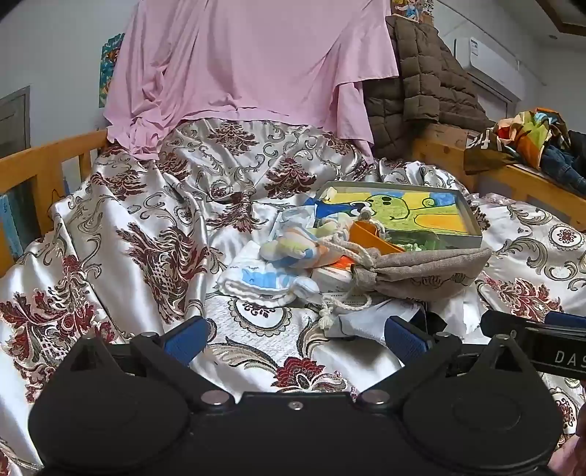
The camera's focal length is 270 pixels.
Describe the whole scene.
A bed with a wooden frame is covered by a shiny white spread with dark red and grey floral patterns. A pile of cloth items and a box with a blue, yellow and green painted surface sit in the middle of it, while pink fabric and a dark quilted item hang over the headboard. Black gripper fingers with blue pads reach in from the bottom of the view.
I want the one farther from the camera, the painted box at pixel column 473, row 234 or the satin bedspread at pixel column 121, row 234. Answer in a sentence.
From the camera's viewpoint, the farther of the painted box at pixel column 473, row 234 and the satin bedspread at pixel column 121, row 234 is the painted box.
What's the range from the camera to point column 435, row 108? Answer in a sentence.
The estimated depth of point column 435, row 108 from the camera is 76.8 centimeters.
Work out how far point column 172, row 377 is from the camera's viewpoint. Answer in a sentence.
Point column 172, row 377 is at a depth of 6.5 centimeters.
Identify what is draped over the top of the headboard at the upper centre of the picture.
It is a large piece of plain pink fabric.
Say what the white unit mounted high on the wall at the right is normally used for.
Cooling or heating the room.
